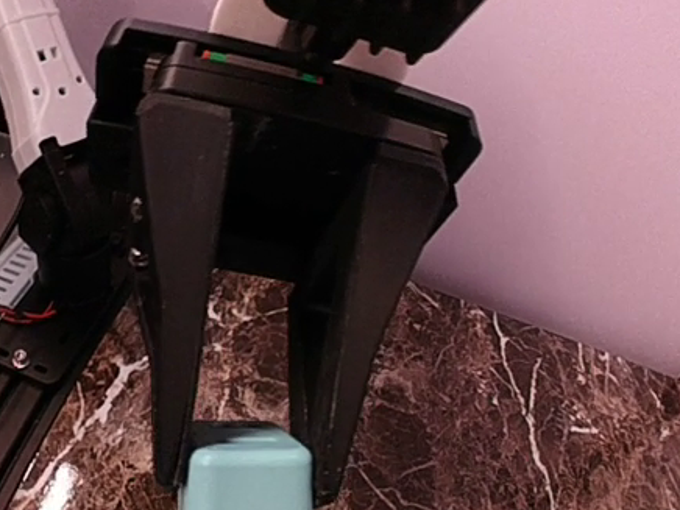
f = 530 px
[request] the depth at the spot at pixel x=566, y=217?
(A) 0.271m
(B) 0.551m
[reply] (B)
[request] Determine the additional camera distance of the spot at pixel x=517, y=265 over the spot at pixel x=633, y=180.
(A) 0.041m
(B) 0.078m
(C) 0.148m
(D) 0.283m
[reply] (B)
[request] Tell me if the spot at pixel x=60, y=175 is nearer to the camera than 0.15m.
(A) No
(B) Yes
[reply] (A)
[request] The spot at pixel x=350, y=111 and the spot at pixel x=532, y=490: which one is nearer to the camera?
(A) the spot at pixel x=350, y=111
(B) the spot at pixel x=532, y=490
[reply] (A)
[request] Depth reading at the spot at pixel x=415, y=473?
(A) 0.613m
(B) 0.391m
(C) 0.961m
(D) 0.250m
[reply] (B)
